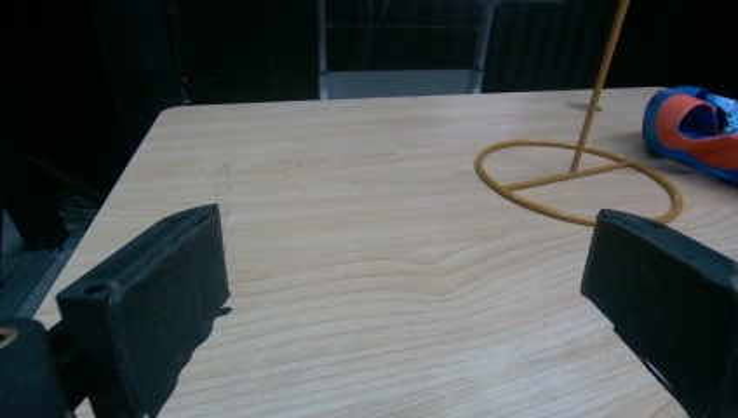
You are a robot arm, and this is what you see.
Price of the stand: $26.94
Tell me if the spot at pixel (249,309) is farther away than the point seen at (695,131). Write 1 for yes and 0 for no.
0

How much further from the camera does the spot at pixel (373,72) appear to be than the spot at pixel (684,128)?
1.425 meters

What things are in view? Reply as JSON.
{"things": ["table", "stand with a round base", "blue and orange shoe-like item", "two dark gripper fingers"]}

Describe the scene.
A pale wood-grain table stands against a dark background, with two dark gripper fingers reaching in from the sides. On the right are a yellowish-brown stand with a ring-shaped base and a blue and orange item that looks like a shoe.

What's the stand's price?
$26.94

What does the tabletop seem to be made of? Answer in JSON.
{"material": "wood or wood-effect laminate"}

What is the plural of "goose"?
Geese

